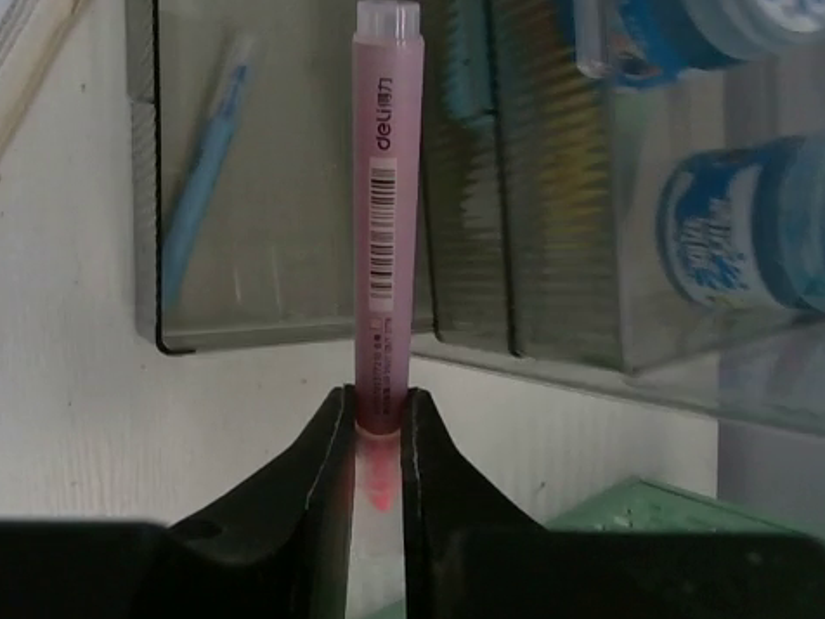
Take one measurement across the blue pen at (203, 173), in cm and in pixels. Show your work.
Real size ≈ 11.6 cm
Edges: (161, 297), (250, 38)
Size in the image = √((250 − 161)² + (297 − 38)²) = 274 px
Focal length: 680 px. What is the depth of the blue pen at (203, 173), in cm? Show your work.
Distance from the camera = focal length × real size ÷ size in the image = 680 × 11.6 ÷ 274 = 28.8 cm
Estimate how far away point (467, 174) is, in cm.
25.0
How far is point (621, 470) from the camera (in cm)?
43.0
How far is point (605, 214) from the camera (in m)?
0.194
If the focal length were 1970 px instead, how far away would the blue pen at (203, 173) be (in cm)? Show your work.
Distance from the camera = focal length × real size ÷ size in the image = 1970 × 11.6 ÷ 274 = 83.4 cm
